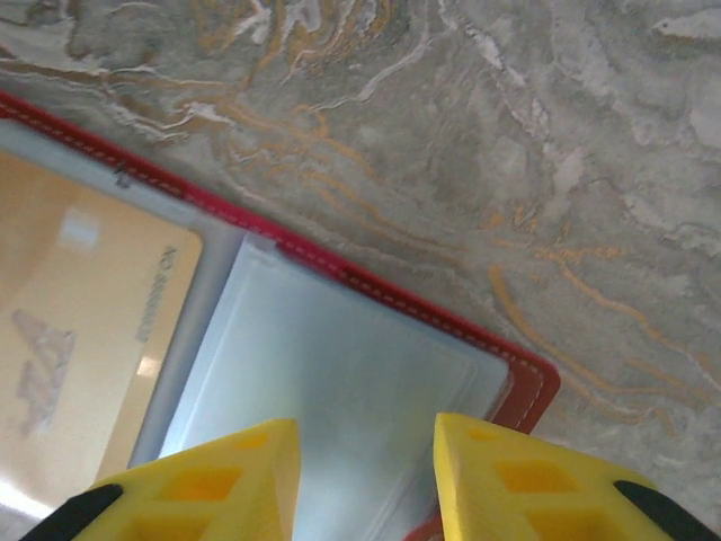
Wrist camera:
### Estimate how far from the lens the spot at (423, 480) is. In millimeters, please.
109 mm.

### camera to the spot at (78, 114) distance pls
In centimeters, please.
10.9 cm.

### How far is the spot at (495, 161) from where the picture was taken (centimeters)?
10.0 cm.

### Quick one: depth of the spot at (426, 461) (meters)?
0.108 m.

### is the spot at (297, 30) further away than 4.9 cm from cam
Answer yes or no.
Yes.

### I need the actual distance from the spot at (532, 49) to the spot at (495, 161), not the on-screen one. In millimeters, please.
25 mm.

